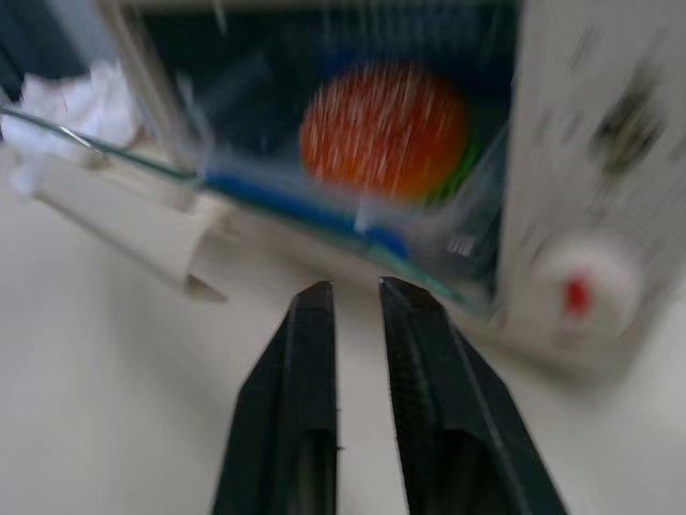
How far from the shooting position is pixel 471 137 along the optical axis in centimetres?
22.1

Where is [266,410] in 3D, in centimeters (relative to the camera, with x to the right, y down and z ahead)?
(-1.0, 2.3, 6.2)

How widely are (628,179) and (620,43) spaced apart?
3.7cm

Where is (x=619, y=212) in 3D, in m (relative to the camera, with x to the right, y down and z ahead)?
(0.084, -0.012, 0.125)

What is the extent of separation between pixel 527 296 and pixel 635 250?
4.6 centimetres

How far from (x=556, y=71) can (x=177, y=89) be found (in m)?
0.243

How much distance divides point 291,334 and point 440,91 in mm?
192

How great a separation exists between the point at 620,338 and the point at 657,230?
61 mm

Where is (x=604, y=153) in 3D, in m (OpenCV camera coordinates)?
(0.075, -0.028, 0.118)

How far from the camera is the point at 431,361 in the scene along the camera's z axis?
66mm

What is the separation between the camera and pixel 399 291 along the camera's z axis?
8.5 cm

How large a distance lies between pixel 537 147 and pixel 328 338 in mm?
100

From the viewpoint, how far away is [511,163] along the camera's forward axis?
143 mm

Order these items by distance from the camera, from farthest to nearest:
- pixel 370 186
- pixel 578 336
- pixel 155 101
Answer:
1. pixel 155 101
2. pixel 370 186
3. pixel 578 336

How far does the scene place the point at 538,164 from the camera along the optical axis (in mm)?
135

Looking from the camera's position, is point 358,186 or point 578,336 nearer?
point 578,336

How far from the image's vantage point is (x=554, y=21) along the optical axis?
0.106 metres

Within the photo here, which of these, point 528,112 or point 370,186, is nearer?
point 528,112

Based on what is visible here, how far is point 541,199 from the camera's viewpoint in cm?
14.2

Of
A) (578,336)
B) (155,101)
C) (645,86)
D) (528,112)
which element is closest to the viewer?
(645,86)

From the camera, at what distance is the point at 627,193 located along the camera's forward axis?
0.120 m

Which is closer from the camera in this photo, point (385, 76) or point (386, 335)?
point (386, 335)

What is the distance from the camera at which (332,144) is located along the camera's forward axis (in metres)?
0.236
